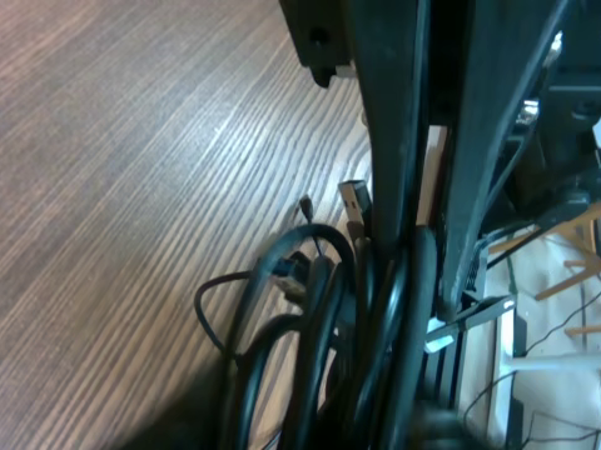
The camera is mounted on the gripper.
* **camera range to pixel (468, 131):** 8cm.
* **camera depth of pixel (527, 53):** 7cm.
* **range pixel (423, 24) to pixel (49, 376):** 25cm.
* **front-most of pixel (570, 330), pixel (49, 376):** Pixel (49, 376).
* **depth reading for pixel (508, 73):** 7cm.
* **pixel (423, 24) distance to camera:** 8cm.
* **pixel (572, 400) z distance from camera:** 185cm.
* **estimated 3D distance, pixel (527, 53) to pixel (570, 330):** 252cm.
